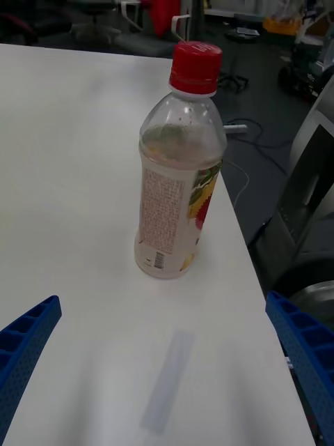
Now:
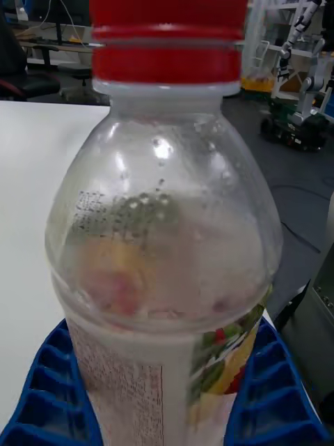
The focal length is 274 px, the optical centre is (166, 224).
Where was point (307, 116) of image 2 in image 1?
[328, 66]
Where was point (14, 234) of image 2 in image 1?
[65, 158]
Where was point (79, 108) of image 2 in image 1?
[100, 56]
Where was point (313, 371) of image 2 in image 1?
[270, 268]
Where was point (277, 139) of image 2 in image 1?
[294, 90]
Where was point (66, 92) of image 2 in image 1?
[76, 29]
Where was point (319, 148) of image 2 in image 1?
out of view
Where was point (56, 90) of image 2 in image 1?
[67, 29]
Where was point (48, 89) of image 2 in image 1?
[59, 27]
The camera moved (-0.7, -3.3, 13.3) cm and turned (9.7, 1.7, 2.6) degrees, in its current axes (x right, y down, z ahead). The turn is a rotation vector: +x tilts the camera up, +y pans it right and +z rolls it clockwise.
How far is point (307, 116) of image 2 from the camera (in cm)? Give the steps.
Same point in image 1: (328, 66)
Lens distortion: small
Without the rotation = (328, 66) rotated by (-9.7, -1.7, -2.6) degrees = (300, 119)
Shift in x = 300 - 307 = -7 px, too small to triangulate
Depth by eye: about 301.8 cm
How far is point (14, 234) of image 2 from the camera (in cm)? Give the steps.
Same point in image 1: (65, 158)
Lens distortion: small
Without the rotation = (65, 158) rotated by (-9.7, -1.7, -2.6) degrees = (56, 210)
Shift in x = 56 - 14 = 42 px
Pixels from centre = 56 - 166 = -110 px
Depth = (focal length * move right - pixels from centre * move ahead) / shift = (274 * (-0.7) - (-110) * 13.3) / 42 = (-191.8 - (-1463)) / 42 = 1271.2 / 42 = 30.3 cm
